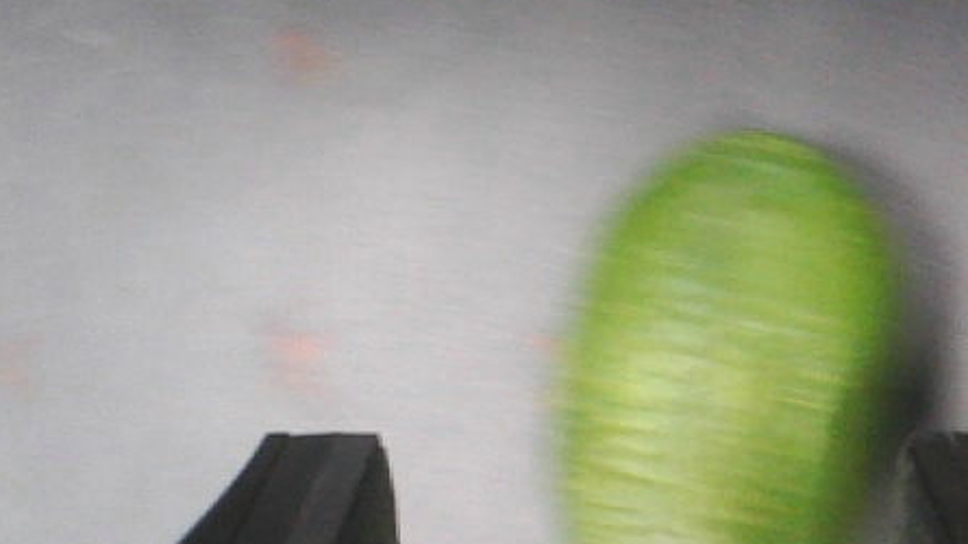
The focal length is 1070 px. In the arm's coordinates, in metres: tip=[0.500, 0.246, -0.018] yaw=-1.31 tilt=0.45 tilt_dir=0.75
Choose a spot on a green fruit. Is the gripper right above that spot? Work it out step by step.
Green fruit: at (731, 349)
Where the gripper would land: (674, 451)
Error right in the image ≈ 0.007 m
Error up in the image ≈ 0.014 m
Image right, in the arm's axes = (cos(yaw), sin(yaw)) = (cos(-1.31), sin(-1.31)) = (0.258, -0.966)
Image up, in the arm's axes = (-sin(yaw), cos(yaw)) = (0.966, 0.258)
Move = error right × image right + error up × image up = 0.007 × (0.258, -0.966) + 0.014 × (0.966, 0.258) = (0.015, -0.003) m
New position = tip + move = (0.500, 0.246) + (0.015, -0.003) = (0.515, 0.243) m
Length of the move = √(0.015² + (-0.003)²) = 0.015 m
Lined up (within 0.02 m)? 0.015 < 0.02, so yes
